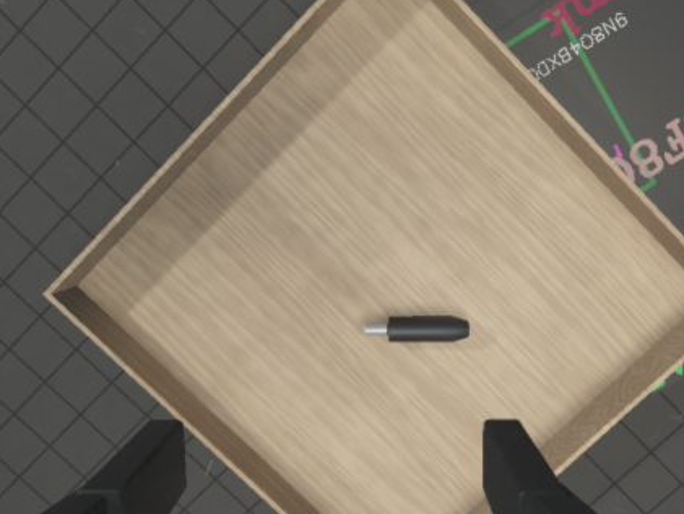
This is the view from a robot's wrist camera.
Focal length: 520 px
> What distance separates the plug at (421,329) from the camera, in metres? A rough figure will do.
0.22 m
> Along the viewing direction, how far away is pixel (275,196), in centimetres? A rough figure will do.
23 cm
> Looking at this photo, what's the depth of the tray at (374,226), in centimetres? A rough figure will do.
23 cm
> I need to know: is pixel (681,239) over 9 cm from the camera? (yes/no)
yes
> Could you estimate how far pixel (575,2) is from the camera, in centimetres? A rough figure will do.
22 cm
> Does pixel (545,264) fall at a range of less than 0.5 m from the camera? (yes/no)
yes
